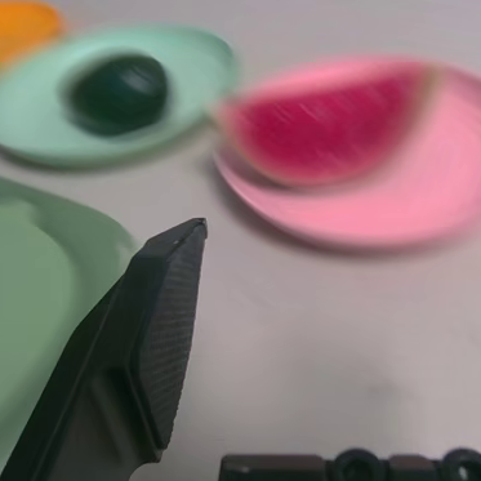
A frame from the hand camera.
**Which side should I shove the dark green avocado from, left or right, so it slides out of the frame across the more distant side edge? Format: JSON**
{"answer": "left"}

**To guard the red watermelon wedge against a sideways collision with the dark green avocado, on which side of the red watermelon wedge should a bumper go, left or right? Format: JSON**
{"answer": "left"}

